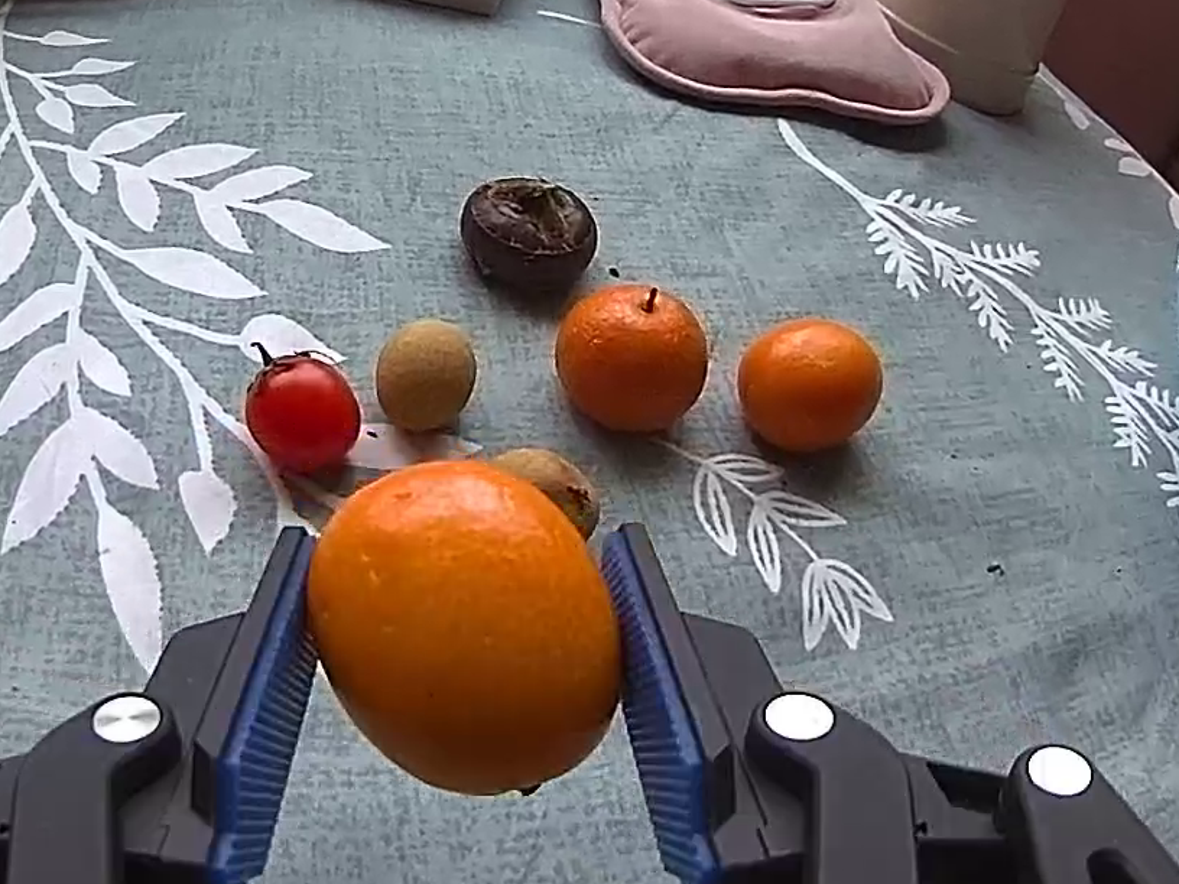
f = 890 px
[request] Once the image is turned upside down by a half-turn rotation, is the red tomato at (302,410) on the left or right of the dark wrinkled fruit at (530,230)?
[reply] right
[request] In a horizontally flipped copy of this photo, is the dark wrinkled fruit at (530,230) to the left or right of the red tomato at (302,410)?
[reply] left
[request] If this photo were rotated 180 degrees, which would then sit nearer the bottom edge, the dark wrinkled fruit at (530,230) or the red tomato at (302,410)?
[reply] the dark wrinkled fruit
